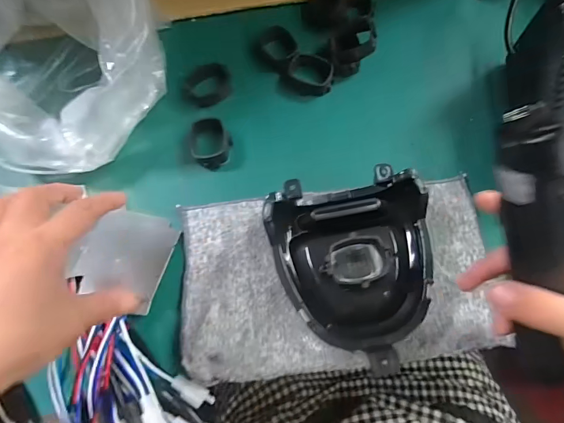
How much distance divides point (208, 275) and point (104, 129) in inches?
6.46

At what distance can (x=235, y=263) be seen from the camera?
326mm

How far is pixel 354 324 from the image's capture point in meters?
0.288

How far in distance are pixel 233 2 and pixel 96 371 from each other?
1.442 ft

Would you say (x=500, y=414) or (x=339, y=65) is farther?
(x=500, y=414)

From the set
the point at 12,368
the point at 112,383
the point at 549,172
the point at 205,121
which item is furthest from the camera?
the point at 205,121

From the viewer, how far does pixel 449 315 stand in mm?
304

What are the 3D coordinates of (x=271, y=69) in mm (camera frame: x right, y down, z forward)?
(-11, -155, 404)

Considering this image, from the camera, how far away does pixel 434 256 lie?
0.325 meters

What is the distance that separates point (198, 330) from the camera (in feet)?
0.987

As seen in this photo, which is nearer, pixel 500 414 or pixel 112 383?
pixel 112 383

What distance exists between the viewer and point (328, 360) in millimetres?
293

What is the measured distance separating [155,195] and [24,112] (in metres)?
0.163

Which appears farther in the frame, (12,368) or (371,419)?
(371,419)

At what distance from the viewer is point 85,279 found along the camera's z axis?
320mm

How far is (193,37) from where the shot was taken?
414 millimetres

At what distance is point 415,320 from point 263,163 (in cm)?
23.1

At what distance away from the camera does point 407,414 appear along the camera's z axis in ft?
1.449

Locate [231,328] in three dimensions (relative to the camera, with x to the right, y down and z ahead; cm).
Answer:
(-4.1, 9.6, 30.8)

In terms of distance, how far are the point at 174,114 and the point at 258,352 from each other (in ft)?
0.821

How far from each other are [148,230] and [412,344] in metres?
0.258

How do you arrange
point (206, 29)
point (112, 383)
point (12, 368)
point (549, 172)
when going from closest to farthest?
1. point (549, 172)
2. point (12, 368)
3. point (112, 383)
4. point (206, 29)

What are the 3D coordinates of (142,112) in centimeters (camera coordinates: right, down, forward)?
(-13.9, -10.0, 38.0)
